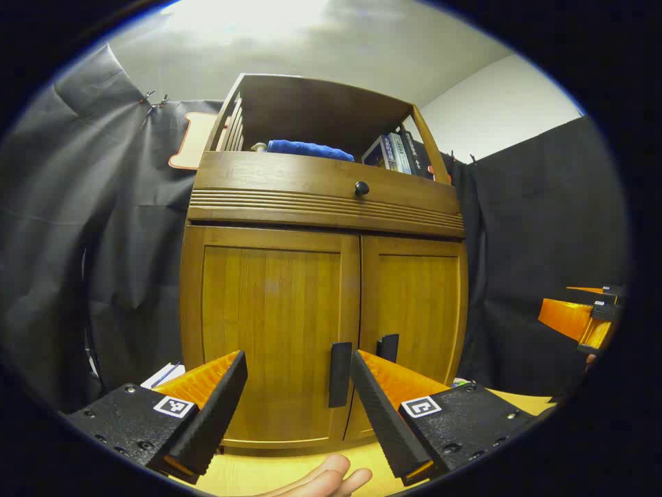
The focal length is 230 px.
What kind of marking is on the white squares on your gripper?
Black-and-white square marker patterns
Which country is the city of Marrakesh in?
Marrakesh is in Morocco.
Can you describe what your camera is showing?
My gripper is in front of a brown wooden cabinet with two closed doors, a drawer and an open top shelf, with black fabric hanging on both sides.
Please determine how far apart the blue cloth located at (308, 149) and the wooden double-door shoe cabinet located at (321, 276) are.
10.4 in
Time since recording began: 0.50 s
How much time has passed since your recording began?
It has been 0.50 s since the recording began.
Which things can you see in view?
I can see a wooden cabinet, some books, a folded blue item, black curtains, orange and black gripper jaws, and part of a hand.
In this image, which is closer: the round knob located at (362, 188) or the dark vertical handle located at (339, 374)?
the dark vertical handle
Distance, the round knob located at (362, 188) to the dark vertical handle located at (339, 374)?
12.7 in
